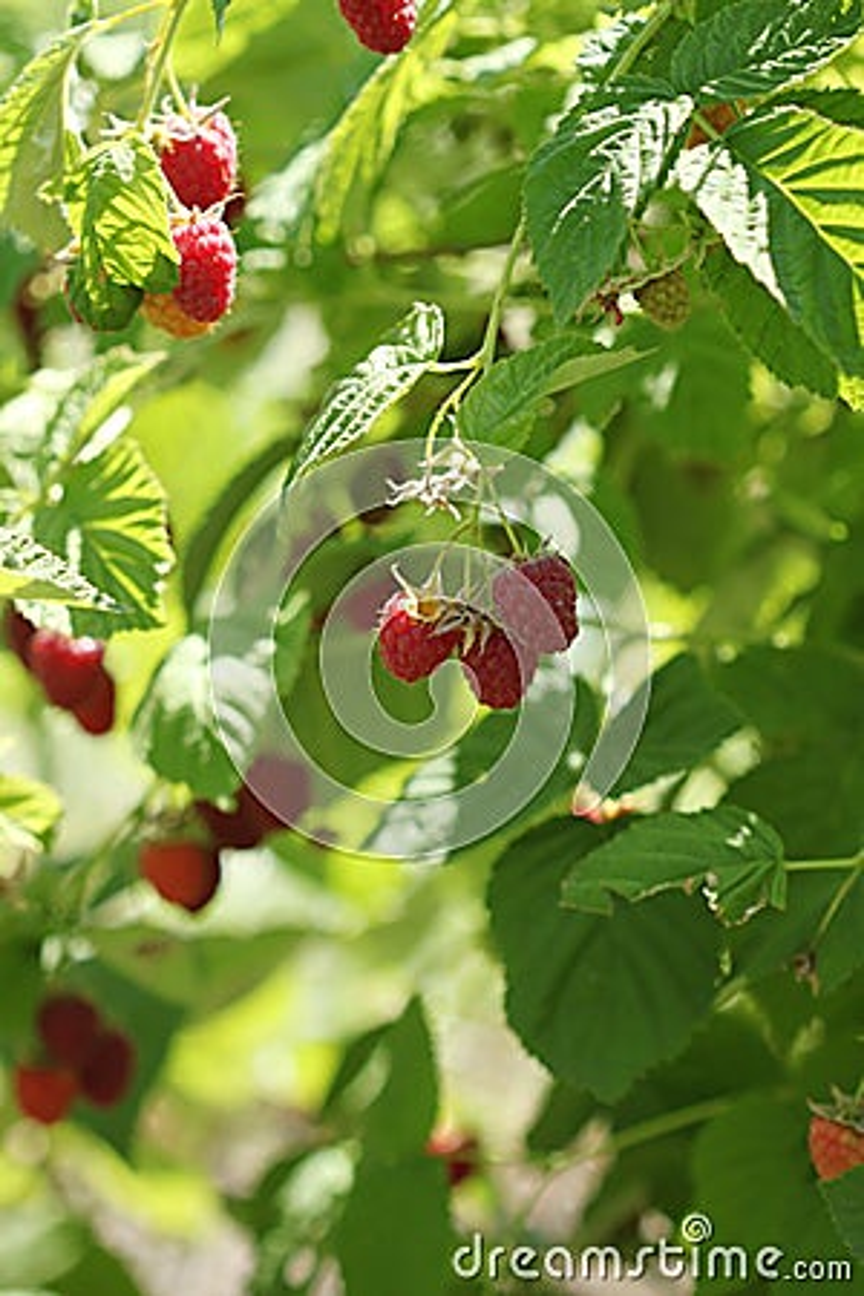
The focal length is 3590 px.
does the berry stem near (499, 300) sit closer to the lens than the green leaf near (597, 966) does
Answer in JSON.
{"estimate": true}
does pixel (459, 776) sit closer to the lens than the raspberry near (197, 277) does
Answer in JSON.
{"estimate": false}
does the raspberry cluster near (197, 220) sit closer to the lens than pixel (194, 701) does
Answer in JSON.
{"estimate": true}
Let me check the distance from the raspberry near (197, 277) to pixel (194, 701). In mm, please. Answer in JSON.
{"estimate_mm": 159}
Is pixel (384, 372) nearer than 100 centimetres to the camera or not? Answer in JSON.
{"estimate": true}
